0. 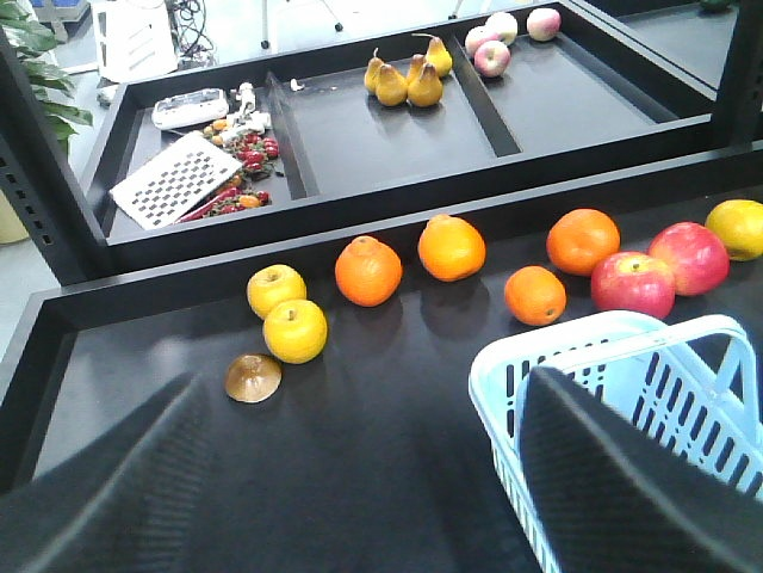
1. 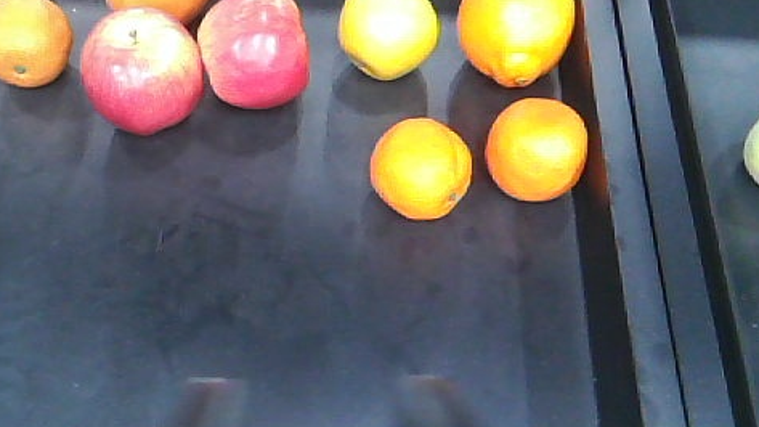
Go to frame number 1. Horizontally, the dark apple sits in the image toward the left.
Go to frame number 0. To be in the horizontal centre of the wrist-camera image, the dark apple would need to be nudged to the left.
